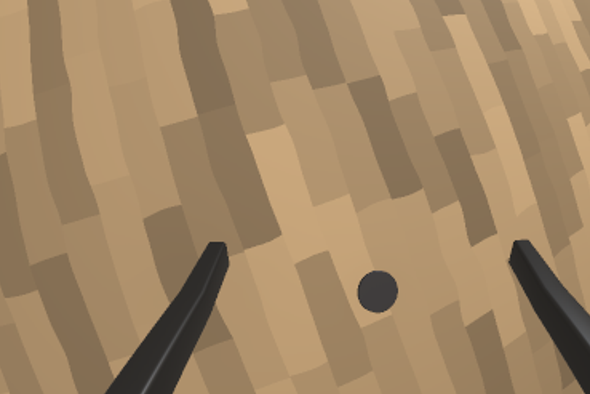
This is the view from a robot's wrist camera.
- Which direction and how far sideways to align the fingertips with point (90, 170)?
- 111 millimeters to the left
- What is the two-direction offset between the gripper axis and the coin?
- 5 millimeters to the right, then 32 millimeters down
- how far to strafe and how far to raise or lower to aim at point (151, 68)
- 92 millimeters to the left, then 61 millimeters up
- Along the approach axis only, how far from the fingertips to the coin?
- approximately 18 millimeters
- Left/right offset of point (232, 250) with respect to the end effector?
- 54 millimeters to the left
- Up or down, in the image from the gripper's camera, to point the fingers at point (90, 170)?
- up
